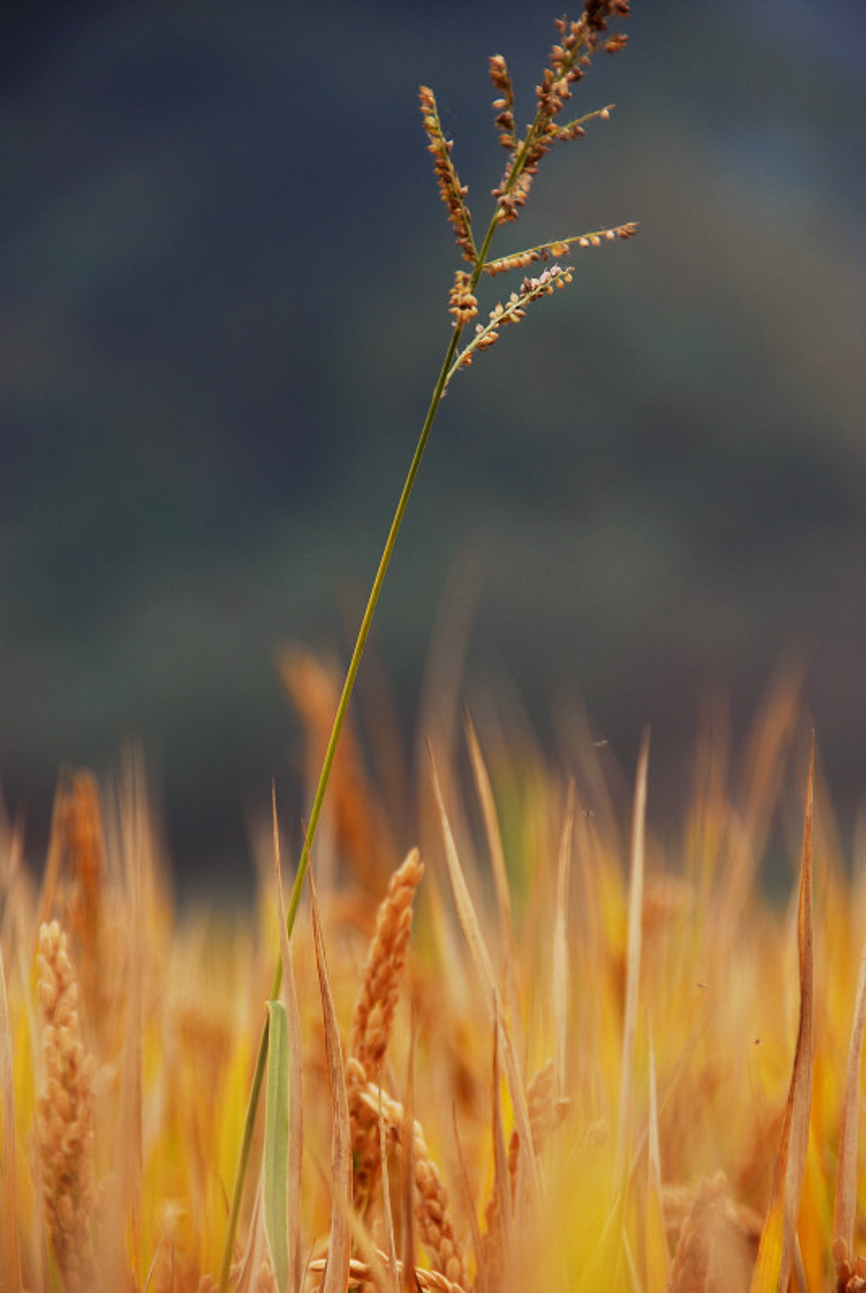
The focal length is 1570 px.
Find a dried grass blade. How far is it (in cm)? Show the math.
Position in the image: (489, 981)
Edge pixels: (431, 751), (538, 1195)
Span in the image = √((538 - 431)² + (1195 - 751)²) = 457 px
Real span ≈ 16.2 cm
Depth = focal length · real span / span in the image = 1570 · 16.2 / 457 = 55.7 cm
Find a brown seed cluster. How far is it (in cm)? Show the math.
Position in the image: (379, 1020)
Edge pixels: (360, 1208), (415, 848)
Span in the image = √((415 - 360)² + (1208 - 848)²) = 364 px
Real span ≈ 12.5 cm
Depth = focal length · real span / span in the image = 1570 · 12.5 / 364 = 53.9 cm
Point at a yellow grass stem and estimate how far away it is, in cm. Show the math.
Position in the image: (462, 228)
Edge pixels: (219, 1287), (578, 25)
Span in the image = √((578 - 219)² + (1287 - 25)²) = 1312 px
Real span ≈ 40.5 cm
Depth = focal length · real span / span in the image = 1570 · 40.5 / 1312 = 48.5 cm
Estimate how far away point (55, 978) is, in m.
0.538
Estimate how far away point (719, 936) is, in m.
0.745
